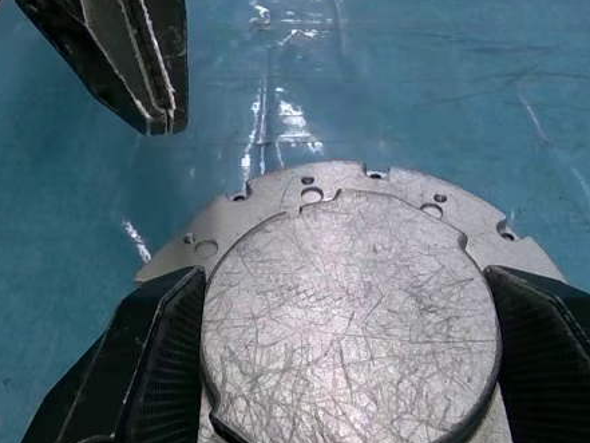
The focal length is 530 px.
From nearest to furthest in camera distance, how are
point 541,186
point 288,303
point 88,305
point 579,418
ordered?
point 579,418 < point 288,303 < point 88,305 < point 541,186

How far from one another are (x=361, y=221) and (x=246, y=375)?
38mm

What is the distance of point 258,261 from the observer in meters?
0.099

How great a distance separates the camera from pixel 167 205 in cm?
16.2

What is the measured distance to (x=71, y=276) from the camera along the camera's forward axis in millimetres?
145

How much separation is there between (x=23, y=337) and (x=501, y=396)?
113 mm

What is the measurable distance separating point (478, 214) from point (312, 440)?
0.203 feet

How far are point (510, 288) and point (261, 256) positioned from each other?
4.4cm

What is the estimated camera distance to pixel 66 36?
92 millimetres

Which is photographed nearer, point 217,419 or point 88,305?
point 217,419

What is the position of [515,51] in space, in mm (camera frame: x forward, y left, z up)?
(221, -91, 70)

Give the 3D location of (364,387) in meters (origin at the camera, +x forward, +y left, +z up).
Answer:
(0.082, -0.011, -0.026)

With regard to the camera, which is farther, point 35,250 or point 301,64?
point 301,64

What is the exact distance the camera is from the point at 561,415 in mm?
73

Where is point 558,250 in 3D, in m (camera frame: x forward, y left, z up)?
(0.155, -0.077, -0.009)

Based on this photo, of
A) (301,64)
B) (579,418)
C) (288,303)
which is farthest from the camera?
(301,64)

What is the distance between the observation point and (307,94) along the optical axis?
0.199 meters

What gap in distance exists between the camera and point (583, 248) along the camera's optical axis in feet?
0.514

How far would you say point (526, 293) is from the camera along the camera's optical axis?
8.5cm

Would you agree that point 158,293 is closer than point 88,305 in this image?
Yes

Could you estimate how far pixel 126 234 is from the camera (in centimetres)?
15.5

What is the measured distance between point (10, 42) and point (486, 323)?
0.219 m

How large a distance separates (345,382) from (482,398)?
0.069ft
